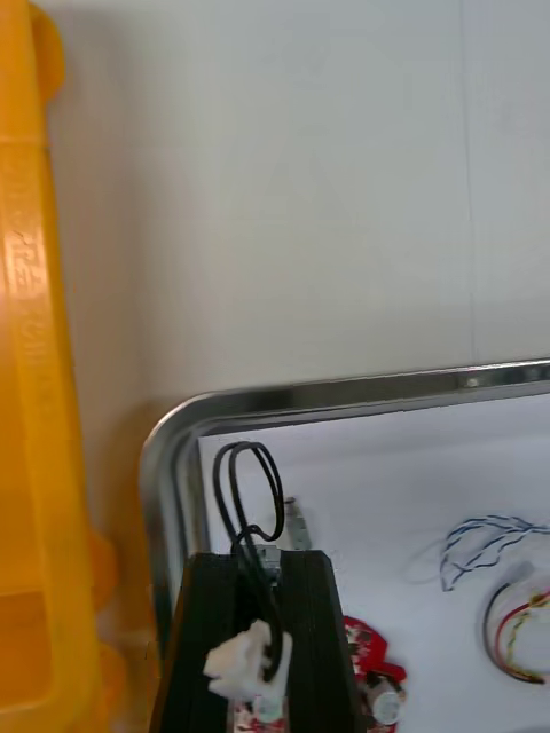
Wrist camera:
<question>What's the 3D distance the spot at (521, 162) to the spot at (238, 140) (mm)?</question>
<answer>151</answer>
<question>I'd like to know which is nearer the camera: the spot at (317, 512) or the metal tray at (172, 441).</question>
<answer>metal tray at (172, 441)</answer>
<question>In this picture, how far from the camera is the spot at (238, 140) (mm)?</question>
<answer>221</answer>
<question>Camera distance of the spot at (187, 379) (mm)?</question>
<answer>228</answer>
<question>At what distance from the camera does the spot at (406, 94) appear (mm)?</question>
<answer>228</answer>
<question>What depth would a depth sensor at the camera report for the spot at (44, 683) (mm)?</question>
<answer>172</answer>
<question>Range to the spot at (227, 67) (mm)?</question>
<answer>218</answer>
